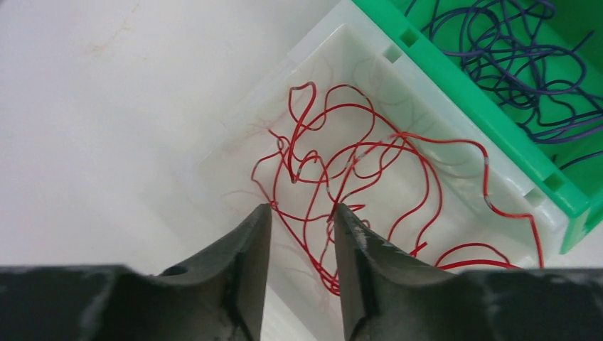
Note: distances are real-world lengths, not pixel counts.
### How far is the spot at pixel 22,170 from the spot at pixel 18,98? Answer in a sentence.
It comes to 2.3in.

### So how far away from us is the spot at pixel 185,272 in this picture? Answer in a sentence.
It's roughly 2.8in from the lens.

### Say which is more distant from the camera: the spot at pixel 18,98 or the spot at pixel 475,177. Tell me briefly.
Probably the spot at pixel 18,98.

